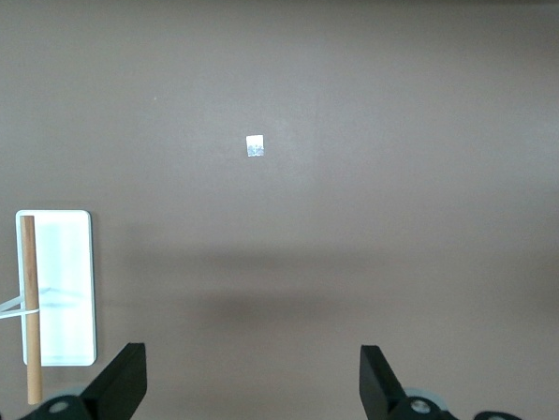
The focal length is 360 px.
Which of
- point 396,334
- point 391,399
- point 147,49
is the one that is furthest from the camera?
point 396,334

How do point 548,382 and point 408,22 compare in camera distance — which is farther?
point 548,382

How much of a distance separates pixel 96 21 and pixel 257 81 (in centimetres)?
24.9

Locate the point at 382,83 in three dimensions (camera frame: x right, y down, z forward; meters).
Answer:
(0.155, -0.190, 0.550)

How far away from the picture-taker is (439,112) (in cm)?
55.6

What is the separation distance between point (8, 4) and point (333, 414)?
79.2 cm

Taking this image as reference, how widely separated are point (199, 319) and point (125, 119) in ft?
1.063

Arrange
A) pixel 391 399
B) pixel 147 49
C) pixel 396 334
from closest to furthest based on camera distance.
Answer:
1. pixel 391 399
2. pixel 147 49
3. pixel 396 334

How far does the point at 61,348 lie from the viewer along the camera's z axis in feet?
1.807

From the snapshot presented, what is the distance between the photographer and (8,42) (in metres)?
0.525

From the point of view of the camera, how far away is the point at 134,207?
0.548m

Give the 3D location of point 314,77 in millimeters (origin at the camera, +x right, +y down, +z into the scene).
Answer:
(52, -198, 545)

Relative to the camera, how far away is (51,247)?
54.1 centimetres

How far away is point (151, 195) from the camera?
54.8cm

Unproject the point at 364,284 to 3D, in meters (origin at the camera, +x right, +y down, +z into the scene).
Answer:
(0.134, 0.117, 0.569)

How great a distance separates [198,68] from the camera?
0.538m

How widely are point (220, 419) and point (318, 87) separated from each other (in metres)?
0.544

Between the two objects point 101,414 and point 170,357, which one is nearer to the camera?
point 101,414

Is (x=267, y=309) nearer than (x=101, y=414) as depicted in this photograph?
No

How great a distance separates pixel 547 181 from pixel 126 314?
69.1 cm

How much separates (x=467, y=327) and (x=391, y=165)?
11.43 inches

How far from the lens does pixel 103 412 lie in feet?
0.372

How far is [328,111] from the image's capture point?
549 millimetres
